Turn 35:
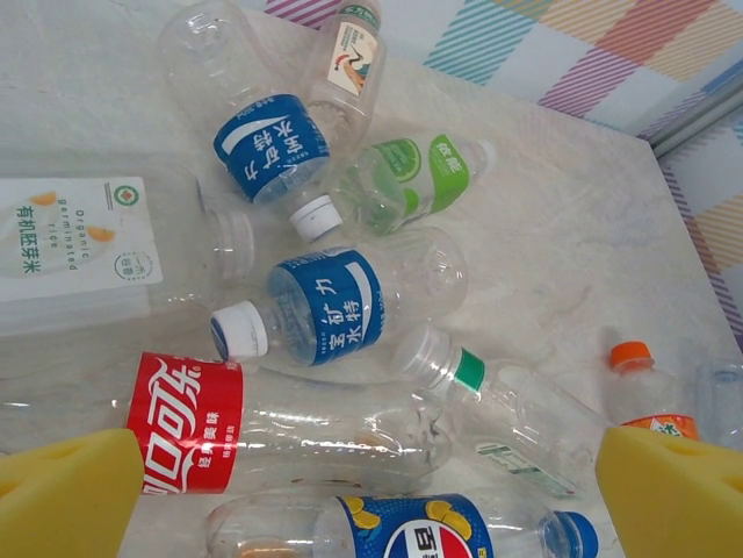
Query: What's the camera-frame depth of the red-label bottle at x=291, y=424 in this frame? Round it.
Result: 9 inches from the camera.
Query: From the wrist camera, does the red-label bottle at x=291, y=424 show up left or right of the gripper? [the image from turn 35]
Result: Left!
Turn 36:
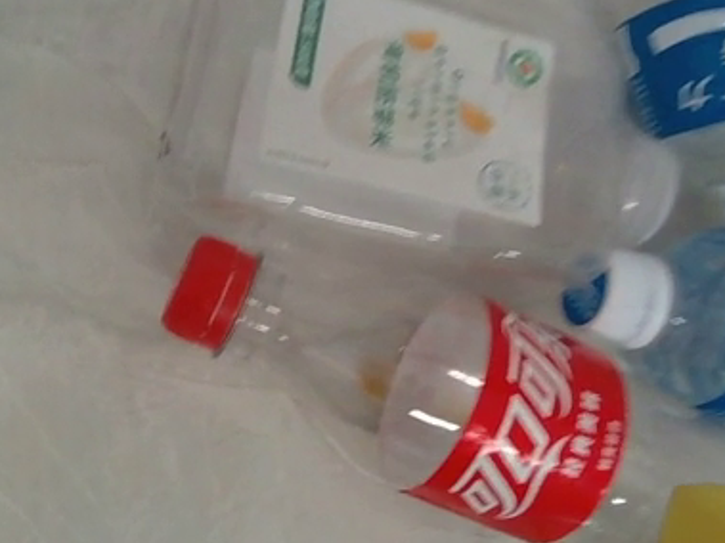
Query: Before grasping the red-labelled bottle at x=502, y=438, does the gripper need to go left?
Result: no
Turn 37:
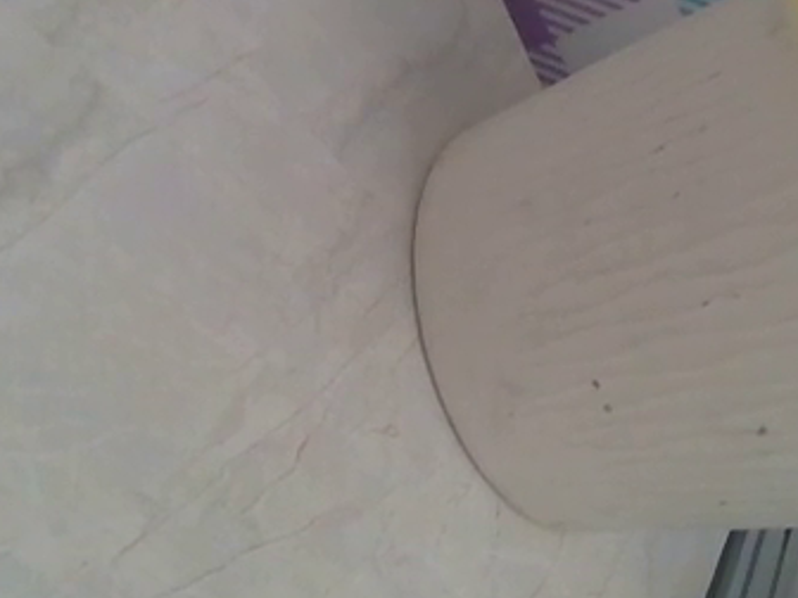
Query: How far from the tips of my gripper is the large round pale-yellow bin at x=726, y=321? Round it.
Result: approx 10 inches
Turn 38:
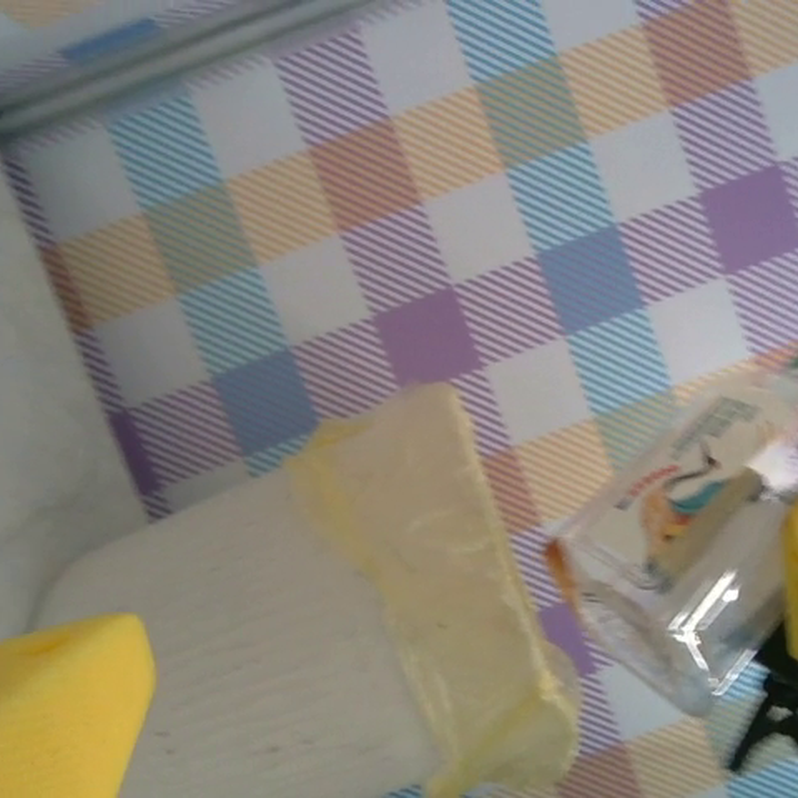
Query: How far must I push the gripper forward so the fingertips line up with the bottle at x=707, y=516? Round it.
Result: 4 inches forward.
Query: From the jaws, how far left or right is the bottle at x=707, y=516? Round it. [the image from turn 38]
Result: Just about 3 inches to the right.
